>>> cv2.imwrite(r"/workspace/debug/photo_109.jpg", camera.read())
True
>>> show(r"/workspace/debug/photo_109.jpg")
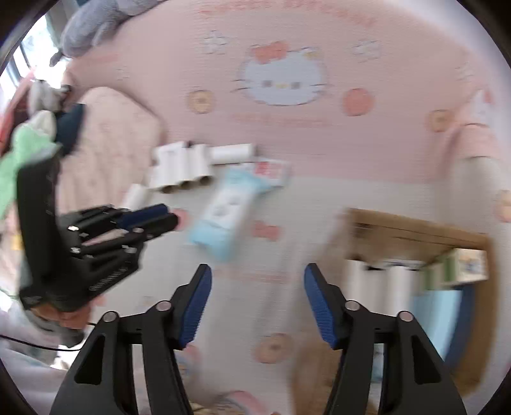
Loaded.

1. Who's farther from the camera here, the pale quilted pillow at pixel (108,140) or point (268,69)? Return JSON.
{"value": "pale quilted pillow at pixel (108,140)"}
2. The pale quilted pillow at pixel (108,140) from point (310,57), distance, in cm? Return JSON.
{"value_cm": 52.0}
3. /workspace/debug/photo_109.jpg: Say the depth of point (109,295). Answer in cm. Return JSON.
{"value_cm": 33.8}
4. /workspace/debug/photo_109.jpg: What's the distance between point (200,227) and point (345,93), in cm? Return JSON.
{"value_cm": 41.6}
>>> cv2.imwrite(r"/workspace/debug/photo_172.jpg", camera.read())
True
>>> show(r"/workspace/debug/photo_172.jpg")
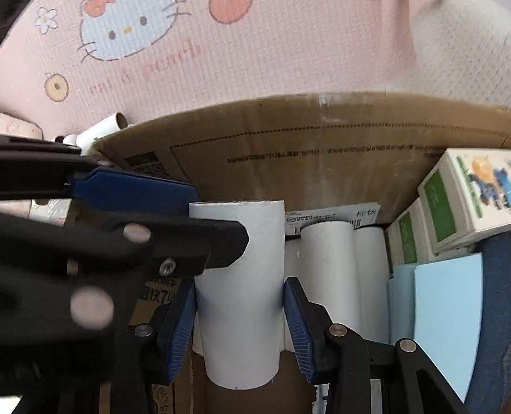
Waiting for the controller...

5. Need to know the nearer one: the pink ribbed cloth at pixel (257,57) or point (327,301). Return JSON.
{"value": "point (327,301)"}
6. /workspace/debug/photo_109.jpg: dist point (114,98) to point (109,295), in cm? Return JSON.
{"value_cm": 51.5}
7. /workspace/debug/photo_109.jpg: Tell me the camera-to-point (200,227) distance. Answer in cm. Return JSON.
{"value_cm": 37.5}
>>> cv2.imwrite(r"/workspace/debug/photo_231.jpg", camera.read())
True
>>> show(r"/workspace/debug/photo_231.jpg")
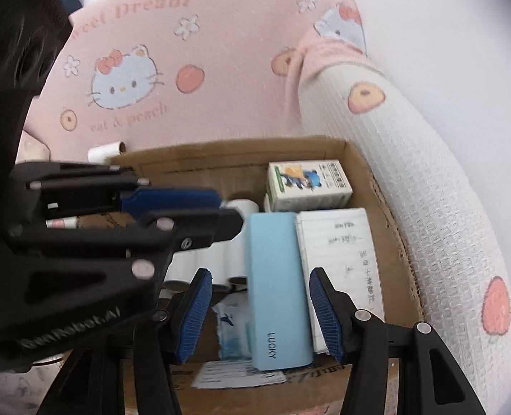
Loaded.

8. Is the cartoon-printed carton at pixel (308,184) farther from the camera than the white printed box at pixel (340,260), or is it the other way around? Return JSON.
{"value": "cartoon-printed carton"}
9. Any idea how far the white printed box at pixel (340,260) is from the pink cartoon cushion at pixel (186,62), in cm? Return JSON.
{"value_cm": 50.6}
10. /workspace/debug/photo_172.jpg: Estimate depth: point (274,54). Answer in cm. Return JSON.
{"value_cm": 30.3}
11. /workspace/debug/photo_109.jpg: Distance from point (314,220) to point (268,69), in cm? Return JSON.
{"value_cm": 33.8}
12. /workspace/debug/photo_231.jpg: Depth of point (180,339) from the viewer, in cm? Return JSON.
{"value_cm": 6.9}
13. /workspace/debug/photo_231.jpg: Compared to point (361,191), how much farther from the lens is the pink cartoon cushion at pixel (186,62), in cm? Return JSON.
{"value_cm": 17.0}
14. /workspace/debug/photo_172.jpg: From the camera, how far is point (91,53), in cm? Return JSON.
{"value_cm": 28.4}
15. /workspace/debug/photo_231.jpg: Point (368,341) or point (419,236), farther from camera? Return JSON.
{"value": "point (419,236)"}
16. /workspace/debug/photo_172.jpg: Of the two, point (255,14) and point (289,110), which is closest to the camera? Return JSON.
{"value": "point (289,110)"}
